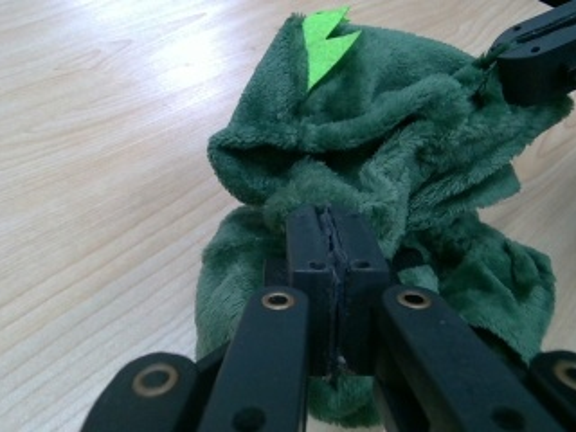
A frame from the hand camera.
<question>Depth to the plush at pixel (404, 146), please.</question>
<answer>I'd estimate 13.9cm.</answer>
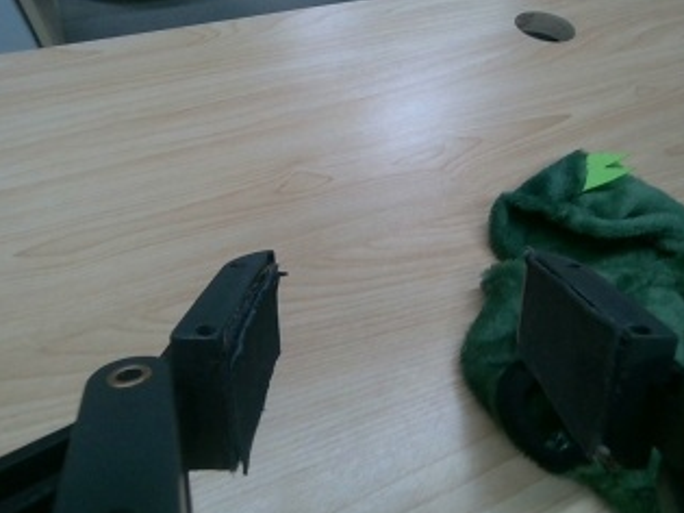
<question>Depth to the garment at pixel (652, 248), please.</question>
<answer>I'd estimate 22.3cm.</answer>
